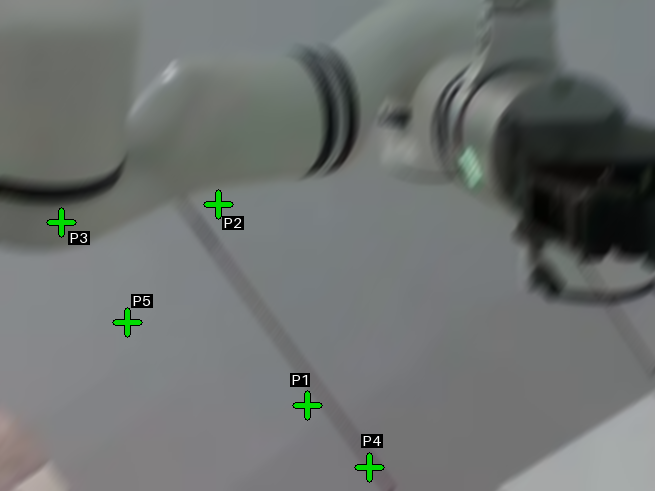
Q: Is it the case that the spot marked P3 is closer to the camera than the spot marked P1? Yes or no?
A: yes
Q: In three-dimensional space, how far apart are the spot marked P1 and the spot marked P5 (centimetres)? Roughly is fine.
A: 23 centimeters
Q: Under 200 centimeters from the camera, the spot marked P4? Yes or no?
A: yes
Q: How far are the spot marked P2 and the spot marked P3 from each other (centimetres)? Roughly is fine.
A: 88 centimeters
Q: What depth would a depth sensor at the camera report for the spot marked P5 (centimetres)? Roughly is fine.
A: 149 centimeters
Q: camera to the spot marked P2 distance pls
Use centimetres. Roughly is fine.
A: 144 centimeters
